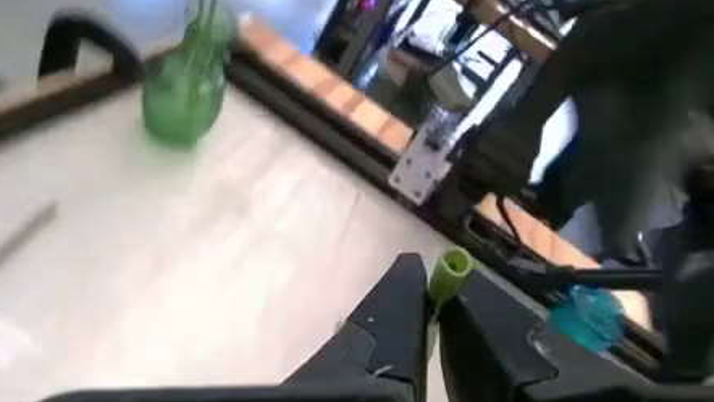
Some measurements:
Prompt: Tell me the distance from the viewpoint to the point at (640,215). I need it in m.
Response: The camera is 0.150 m from the point at (640,215).

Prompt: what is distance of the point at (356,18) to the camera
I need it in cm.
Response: Estimated at 252.7 cm.

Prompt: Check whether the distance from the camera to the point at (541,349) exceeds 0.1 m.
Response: No

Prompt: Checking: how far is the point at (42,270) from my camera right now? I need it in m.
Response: 0.385 m.

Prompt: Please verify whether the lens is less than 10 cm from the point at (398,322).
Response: Yes

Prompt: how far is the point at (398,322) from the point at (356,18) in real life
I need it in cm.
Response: They're about 261.4 cm apart.

